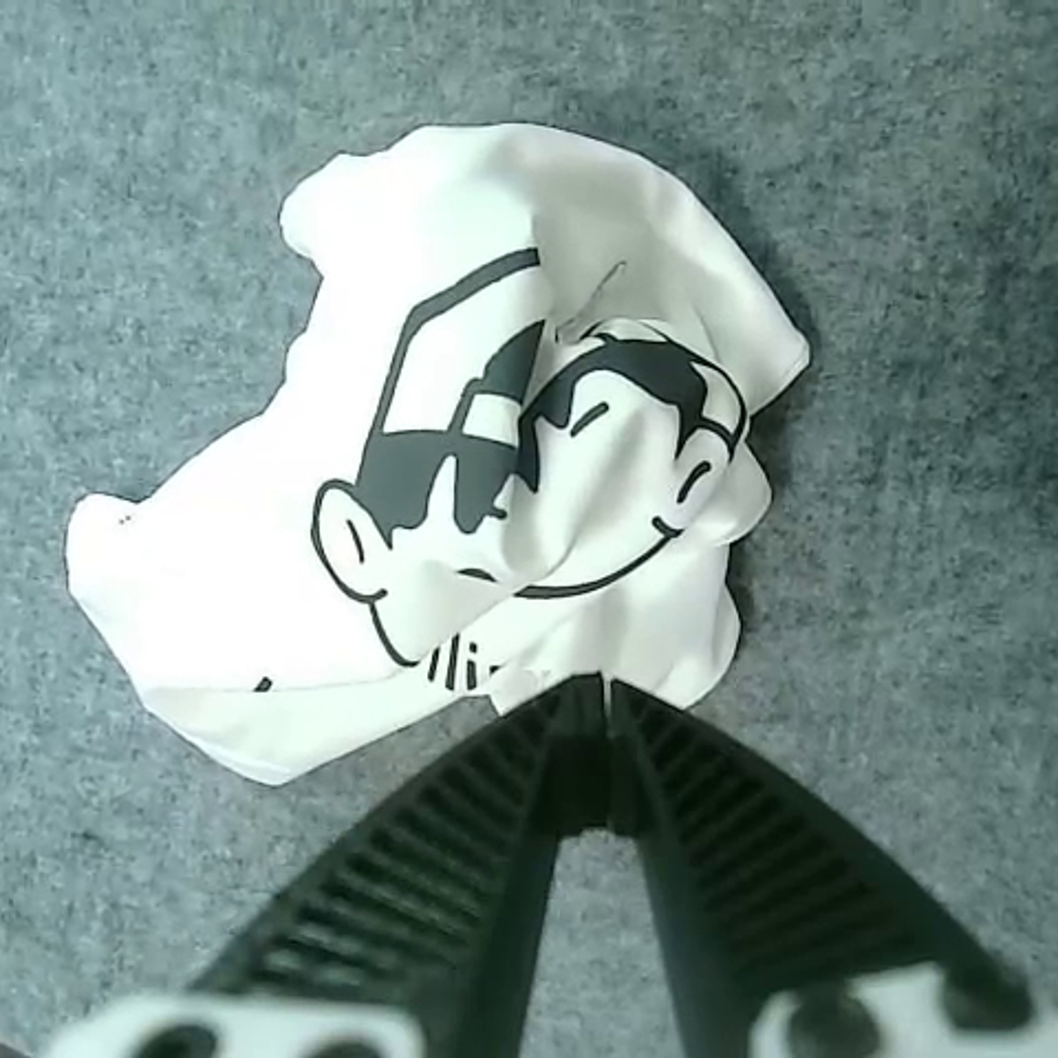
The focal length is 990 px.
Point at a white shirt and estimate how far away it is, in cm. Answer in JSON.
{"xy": [437, 375], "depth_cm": 19.3}
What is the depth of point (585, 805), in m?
0.119
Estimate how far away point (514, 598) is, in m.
0.235
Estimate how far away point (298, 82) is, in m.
0.288
